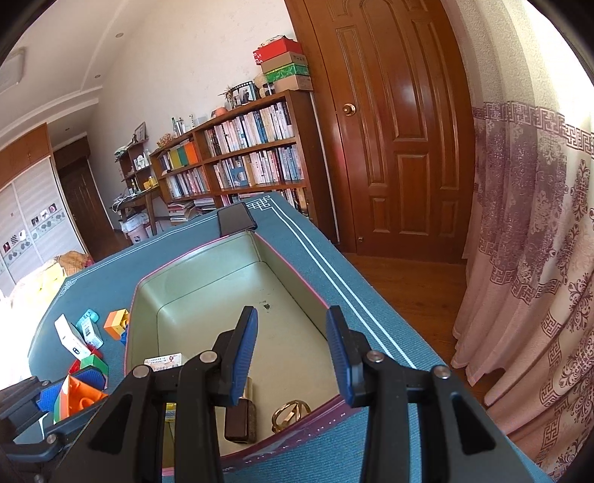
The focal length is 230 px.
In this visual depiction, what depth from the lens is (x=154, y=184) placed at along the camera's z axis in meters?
2.28

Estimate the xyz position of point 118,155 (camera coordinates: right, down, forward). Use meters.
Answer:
(-2.252, -1.143, 2.162)

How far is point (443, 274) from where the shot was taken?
44.77 inches

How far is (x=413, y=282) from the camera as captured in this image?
116.5cm

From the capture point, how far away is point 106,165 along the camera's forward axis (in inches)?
116.83

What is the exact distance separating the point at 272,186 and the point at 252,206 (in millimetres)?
839

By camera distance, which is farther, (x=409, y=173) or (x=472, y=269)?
(x=409, y=173)

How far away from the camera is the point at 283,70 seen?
96.5 centimetres

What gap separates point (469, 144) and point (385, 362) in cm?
125.1

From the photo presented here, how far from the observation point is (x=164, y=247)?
1.570 feet

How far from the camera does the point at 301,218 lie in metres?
0.45

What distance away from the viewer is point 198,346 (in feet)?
0.72

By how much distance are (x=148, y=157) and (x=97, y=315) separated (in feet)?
7.99

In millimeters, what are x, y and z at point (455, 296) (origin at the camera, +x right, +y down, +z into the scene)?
(828, 273, 977)

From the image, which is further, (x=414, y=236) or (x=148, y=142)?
(x=148, y=142)

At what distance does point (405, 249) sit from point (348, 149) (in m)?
0.68

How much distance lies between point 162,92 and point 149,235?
1834 millimetres

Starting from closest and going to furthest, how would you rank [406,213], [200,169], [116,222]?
[406,213]
[200,169]
[116,222]

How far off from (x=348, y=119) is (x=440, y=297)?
1055 mm

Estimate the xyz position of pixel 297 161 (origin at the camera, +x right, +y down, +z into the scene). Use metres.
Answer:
(0.002, -0.447, 1.244)

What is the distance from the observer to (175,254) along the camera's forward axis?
432mm

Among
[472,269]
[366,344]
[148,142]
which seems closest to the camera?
[366,344]

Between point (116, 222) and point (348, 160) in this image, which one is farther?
point (116, 222)
